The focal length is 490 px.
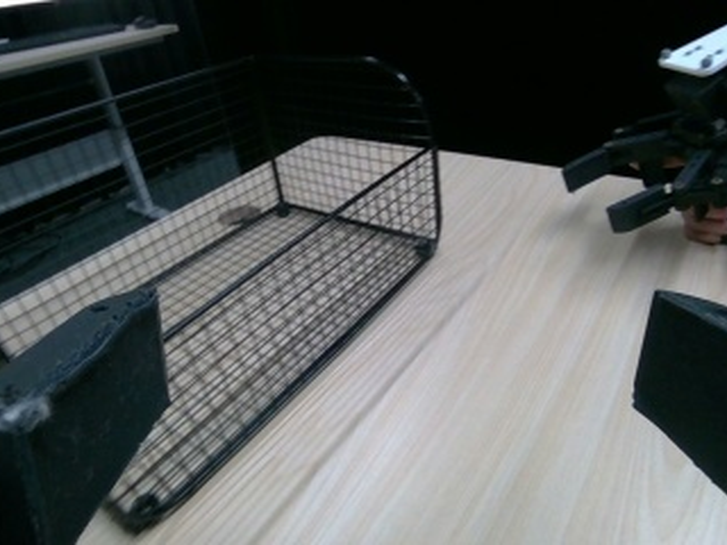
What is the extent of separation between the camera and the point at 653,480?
0.254 meters

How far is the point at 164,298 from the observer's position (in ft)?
1.456

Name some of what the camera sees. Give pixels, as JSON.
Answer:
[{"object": "basket", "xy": [353, 194]}]

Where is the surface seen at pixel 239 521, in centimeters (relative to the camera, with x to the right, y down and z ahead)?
(-6.6, 13.2, 26.0)

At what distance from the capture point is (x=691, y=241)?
0.426m

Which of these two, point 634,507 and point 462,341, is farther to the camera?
point 462,341

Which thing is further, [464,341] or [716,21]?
[716,21]

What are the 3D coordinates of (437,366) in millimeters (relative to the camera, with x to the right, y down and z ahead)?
(50, 64, 337)

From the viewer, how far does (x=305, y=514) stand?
25.9cm

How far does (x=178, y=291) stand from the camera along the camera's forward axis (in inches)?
17.73

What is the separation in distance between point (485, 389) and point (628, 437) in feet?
0.272

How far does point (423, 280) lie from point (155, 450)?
0.788ft

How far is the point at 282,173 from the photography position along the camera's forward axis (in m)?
0.661

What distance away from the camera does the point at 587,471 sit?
0.862 ft

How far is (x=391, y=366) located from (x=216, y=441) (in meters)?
0.123

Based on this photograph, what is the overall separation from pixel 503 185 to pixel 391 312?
248 millimetres

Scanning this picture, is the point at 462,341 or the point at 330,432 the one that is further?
the point at 462,341

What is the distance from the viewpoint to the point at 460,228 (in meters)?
0.488
